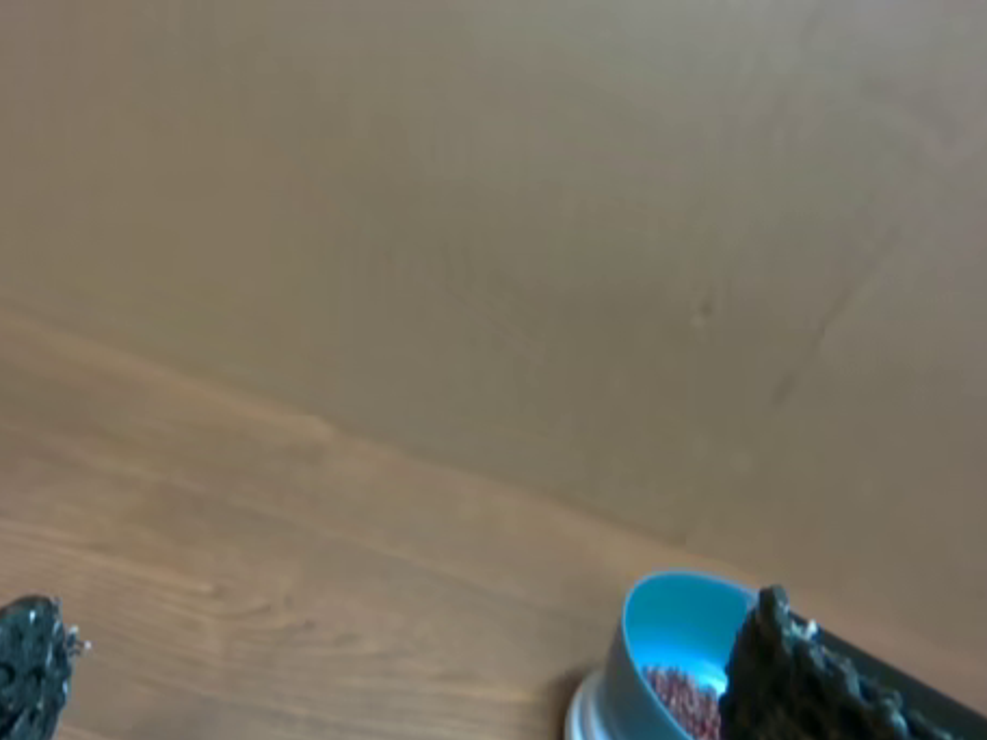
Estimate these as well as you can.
If the gripper were to line up with the blue bowl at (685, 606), would it shift left or right? -> Right.
Along the viewing direction, how far away is the blue bowl? Don't use digits. -> Four hundred seventy-seven millimetres.
